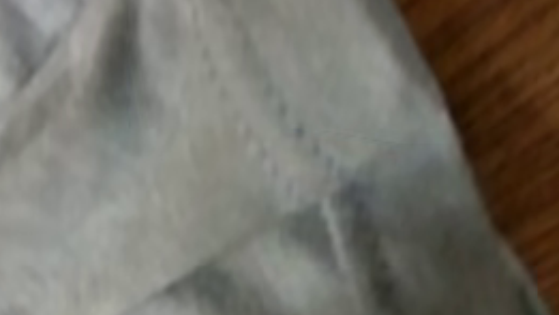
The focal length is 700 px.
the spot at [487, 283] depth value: 10 cm
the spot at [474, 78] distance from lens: 10 cm
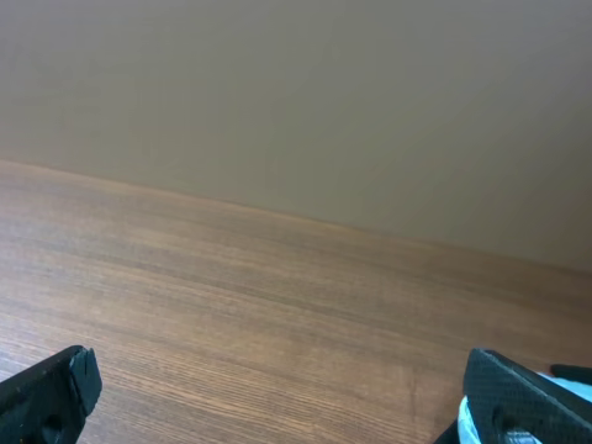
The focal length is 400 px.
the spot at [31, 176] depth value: 64 cm
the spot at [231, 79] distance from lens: 56 cm
